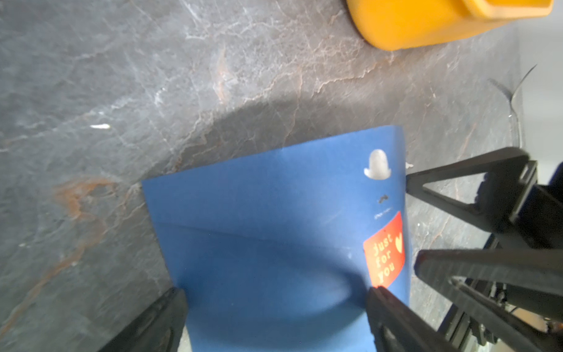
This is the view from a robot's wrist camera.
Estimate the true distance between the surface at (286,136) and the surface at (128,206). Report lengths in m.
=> 0.085 m
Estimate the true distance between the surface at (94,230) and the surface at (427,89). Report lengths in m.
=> 0.281 m
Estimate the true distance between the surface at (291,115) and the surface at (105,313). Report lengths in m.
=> 0.124 m
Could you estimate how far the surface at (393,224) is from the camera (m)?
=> 0.105 m
